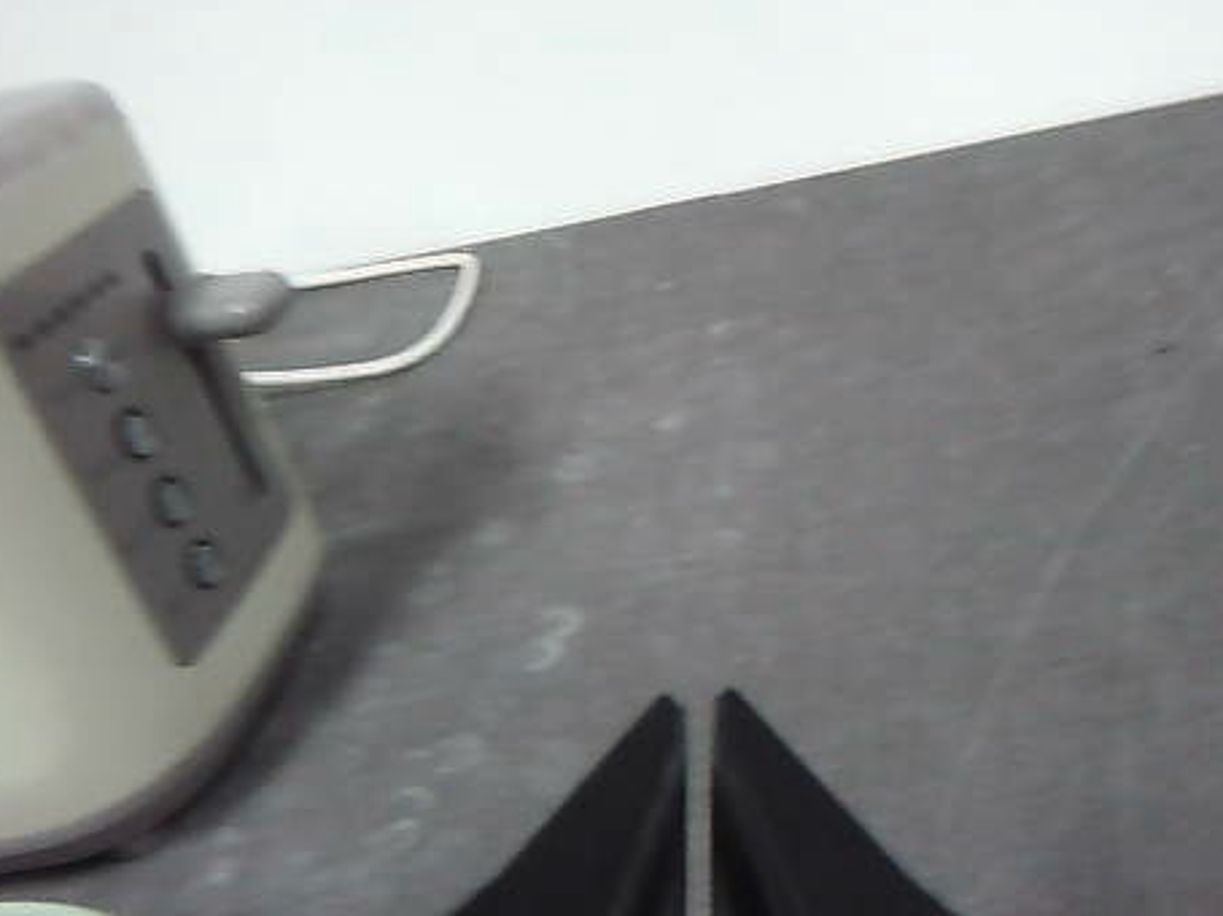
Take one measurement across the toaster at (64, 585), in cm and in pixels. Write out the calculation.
Physical span ≈ 20.5 cm
Endpoints: (64, 84), (64, 858)
Span in the image = 858 - 84 = 774 px
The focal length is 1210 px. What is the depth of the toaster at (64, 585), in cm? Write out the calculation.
Depth = focal length × physical span / span in the image = 1210 × 20.5 / 774 = 32.0 cm
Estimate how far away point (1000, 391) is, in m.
0.447
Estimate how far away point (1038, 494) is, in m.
0.386
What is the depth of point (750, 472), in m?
0.436
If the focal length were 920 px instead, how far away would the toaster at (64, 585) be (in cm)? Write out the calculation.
Depth = focal length × physical span / span in the image = 920 × 20.5 / 774 = 24.4 cm
